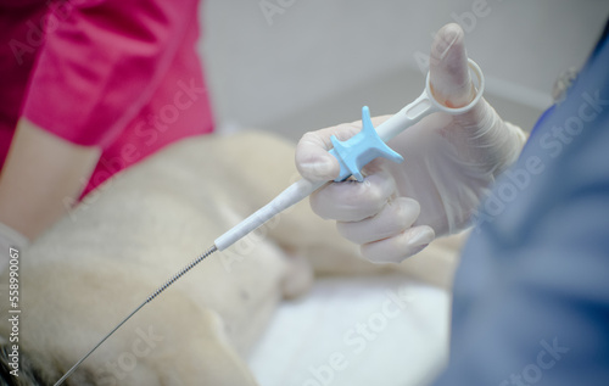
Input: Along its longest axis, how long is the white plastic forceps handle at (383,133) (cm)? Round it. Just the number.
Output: 19
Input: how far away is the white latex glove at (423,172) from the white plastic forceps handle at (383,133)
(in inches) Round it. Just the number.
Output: 3
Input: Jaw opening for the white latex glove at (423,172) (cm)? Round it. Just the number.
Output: 9
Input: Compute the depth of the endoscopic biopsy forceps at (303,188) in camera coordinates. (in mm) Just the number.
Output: 421
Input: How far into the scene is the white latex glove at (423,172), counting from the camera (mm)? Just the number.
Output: 471
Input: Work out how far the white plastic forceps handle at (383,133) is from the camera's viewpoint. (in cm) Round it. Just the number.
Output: 41
